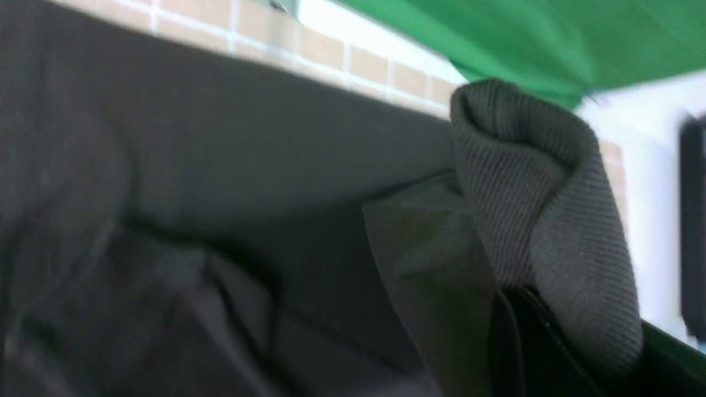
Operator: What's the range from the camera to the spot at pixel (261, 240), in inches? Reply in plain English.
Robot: The estimated depth of the spot at pixel (261, 240) from the camera is 12.2 in.
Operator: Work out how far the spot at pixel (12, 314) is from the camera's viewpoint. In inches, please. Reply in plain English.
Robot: From the viewpoint of this photo, the spot at pixel (12, 314) is 8.8 in away.
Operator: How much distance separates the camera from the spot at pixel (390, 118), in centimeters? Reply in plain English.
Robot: Along the camera's viewing axis, the spot at pixel (390, 118) is 39.4 cm out.
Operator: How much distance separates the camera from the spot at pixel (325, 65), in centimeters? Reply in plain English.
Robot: The estimated depth of the spot at pixel (325, 65) from the camera is 35.2 cm.
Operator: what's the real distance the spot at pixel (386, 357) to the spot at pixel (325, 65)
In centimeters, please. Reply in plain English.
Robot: The spot at pixel (386, 357) and the spot at pixel (325, 65) sit about 21.9 cm from each other.
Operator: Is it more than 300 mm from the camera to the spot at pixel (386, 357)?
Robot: yep
